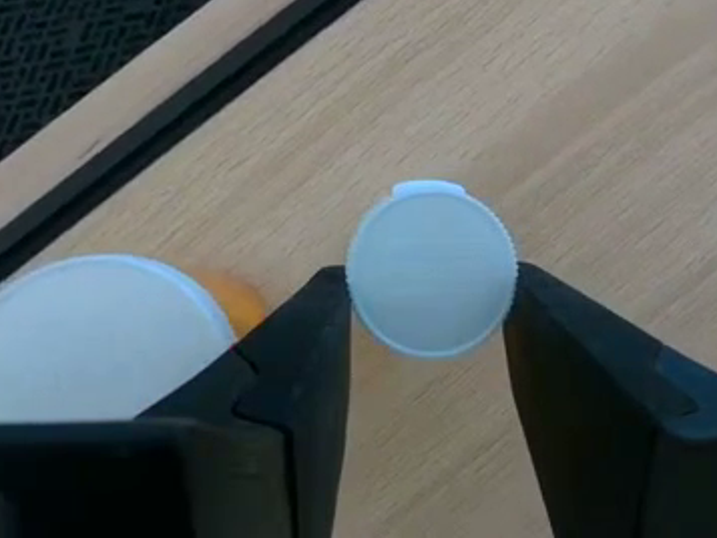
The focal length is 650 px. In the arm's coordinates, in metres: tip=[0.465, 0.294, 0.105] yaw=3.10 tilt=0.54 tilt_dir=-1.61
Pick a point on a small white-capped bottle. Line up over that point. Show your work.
Small white-capped bottle: at (432, 267)
Spot straight below the gripper: (424, 296)
Error right in the image ≈ 0.000 m
Error up in the image ≈ 0.004 m
Image right, in the arm's axes = (cos(yaw), sin(yaw)) = (cos(3.10), sin(3.10)) = (-0.999, 0.042)
Image up, in the arm's axes = (-sin(yaw), cos(yaw)) = (-0.042, -0.999)
Move = error right · image right + error up · image up = 0.000 · (-0.999, 0.042) + 0.004 · (-0.042, -0.999) = (0.000, -0.004) m
New position = tip + move = (0.465, 0.294) + (0.000, -0.004) = (0.465, 0.290) m
Distance to move = √(0.000² + (-0.004)²) = 0.004 m
Lined up before the move (within 0.02 m)? 0.004 < 0.02, so yes
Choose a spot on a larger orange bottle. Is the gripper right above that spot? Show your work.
Larger orange bottle: at (87, 342)
Spot straight below the gripper: (424, 296)
Error right in the image ≈ -0.053 m
Error up in the image ≈ -0.007 m
Image right, in the arm's axes = (cos(yaw), sin(yaw)) = (cos(3.10), sin(3.10)) = (-0.999, 0.042)
Image up, in the arm's axes = (-sin(yaw), cos(yaw)) = (-0.042, -0.999)
Move = error right · image right + error up · image up = -0.053 · (-0.999, 0.042) + (-0.007) · (-0.042, -0.999) = (0.053, 0.005) m
New position = tip + move = (0.465, 0.294) + (0.053, 0.005) = (0.518, 0.299) m
Distance to move = √(0.053² + 0.005²) = 0.053 m
Lined up (within 0.02 m)? 0.053 ≥ 0.02, so no
